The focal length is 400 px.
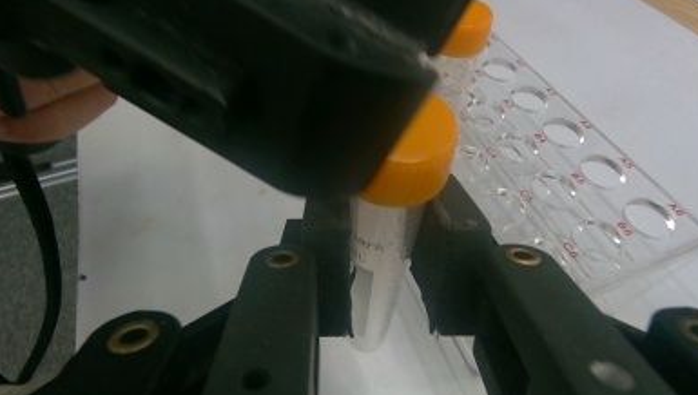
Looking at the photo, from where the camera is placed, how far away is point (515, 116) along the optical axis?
0.573 ft

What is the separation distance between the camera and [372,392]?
6.73 inches

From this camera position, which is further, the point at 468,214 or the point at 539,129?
the point at 539,129

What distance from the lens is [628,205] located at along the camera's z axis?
0.146 metres

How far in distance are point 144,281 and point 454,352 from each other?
0.522ft

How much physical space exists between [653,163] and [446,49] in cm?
20.5

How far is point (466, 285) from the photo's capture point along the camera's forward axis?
78mm

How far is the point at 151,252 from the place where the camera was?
214 mm

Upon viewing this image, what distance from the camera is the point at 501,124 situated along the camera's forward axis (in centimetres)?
17.2

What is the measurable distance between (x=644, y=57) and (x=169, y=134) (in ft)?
1.224

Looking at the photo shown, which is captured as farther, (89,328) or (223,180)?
(223,180)

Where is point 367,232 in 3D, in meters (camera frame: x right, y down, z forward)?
(0.004, 0.007, 0.083)

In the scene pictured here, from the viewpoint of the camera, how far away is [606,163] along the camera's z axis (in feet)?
0.516

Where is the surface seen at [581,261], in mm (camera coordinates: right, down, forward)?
(77, 22, 130)

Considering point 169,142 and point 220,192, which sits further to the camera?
point 169,142

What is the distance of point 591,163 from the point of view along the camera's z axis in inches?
6.20

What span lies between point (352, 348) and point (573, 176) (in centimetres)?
12.0

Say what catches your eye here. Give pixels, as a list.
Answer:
- orange cap (410,156)
- flat clear well rack (582,176)
